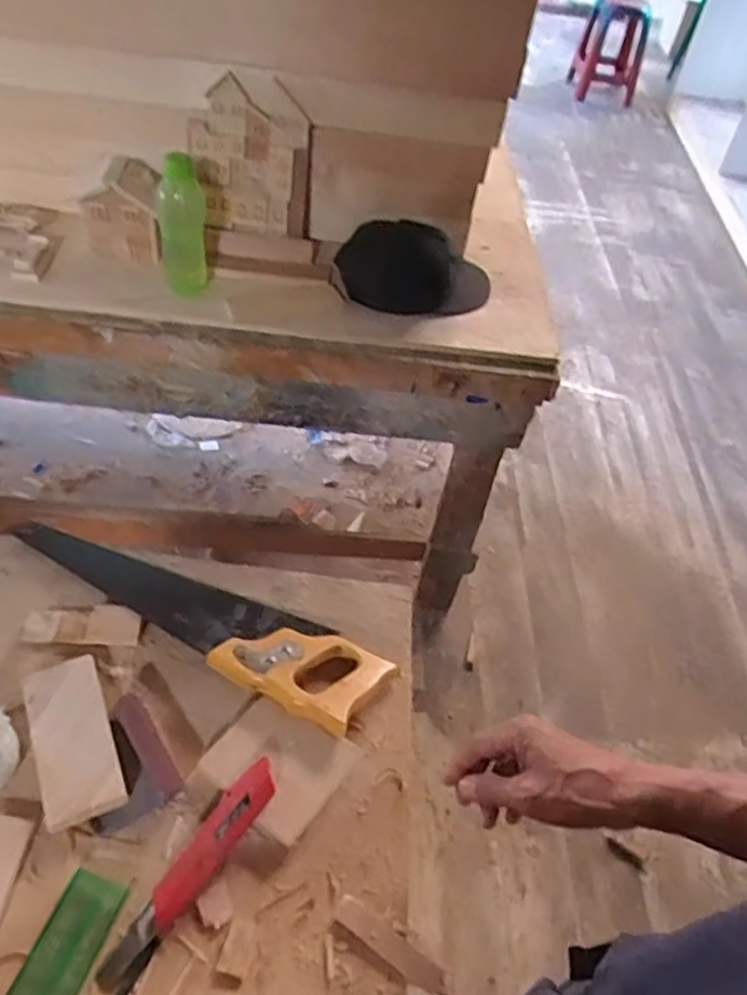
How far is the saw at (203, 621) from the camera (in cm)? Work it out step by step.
Opposite edges: (16, 534), (354, 670)
Real span ≈ 34.6 cm
Span in the image = √((354 − 16)² + (670 − 534)²) = 364 px
Focal length ≈ 720 px
Depth = focal length × real span / span in the image = 720 × 34.6 / 364 = 68.4 cm
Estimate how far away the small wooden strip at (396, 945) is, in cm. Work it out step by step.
Opposite edges: (336, 903), (443, 992)
Real span ≈ 10.2 cm
Span in the image = √((443 − 336)² + (992 − 903)²) = 139 px
Depth = focal length × real span / span in the image = 720 × 10.2 / 139 = 52.8 cm
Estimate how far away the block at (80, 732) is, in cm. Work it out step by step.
Opposite edges: (51, 666), (88, 820)
Real span ≈ 12.9 cm
Span in the image = √((88 − 51)² + (820 − 666)²) = 158 px
Depth = focal length × real span / span in the image = 720 × 12.9 / 158 = 58.8 cm
